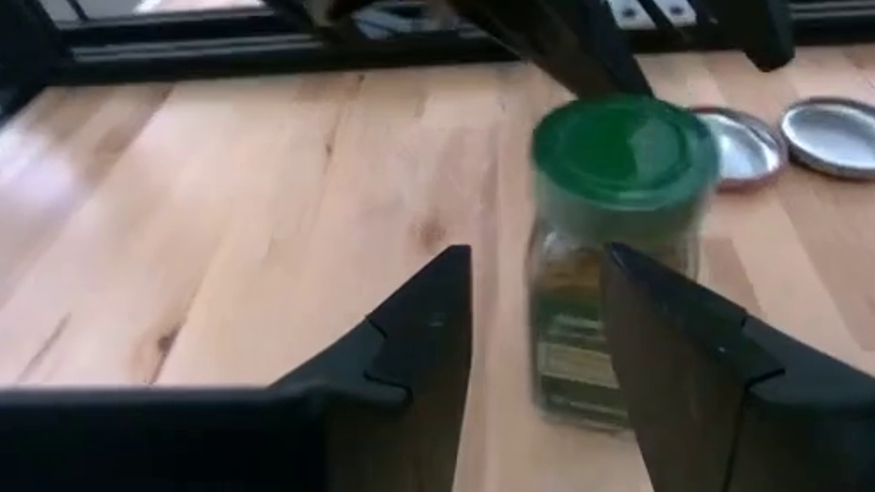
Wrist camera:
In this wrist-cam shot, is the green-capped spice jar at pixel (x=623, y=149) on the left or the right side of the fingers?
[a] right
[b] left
[a]
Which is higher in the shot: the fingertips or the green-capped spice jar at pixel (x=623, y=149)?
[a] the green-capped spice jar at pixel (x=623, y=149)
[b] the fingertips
[a]
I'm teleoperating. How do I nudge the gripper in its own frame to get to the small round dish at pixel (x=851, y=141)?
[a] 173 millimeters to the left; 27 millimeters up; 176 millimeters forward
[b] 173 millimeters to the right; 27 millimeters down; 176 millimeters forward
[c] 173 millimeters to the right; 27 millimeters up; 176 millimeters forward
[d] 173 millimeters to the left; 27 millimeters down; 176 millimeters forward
[b]
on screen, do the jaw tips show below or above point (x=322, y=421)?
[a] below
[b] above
[b]
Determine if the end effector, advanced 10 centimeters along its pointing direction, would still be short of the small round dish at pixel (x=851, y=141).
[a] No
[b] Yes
[b]
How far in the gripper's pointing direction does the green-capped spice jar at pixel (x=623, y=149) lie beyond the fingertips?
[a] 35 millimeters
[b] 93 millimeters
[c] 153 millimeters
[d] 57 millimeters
[a]
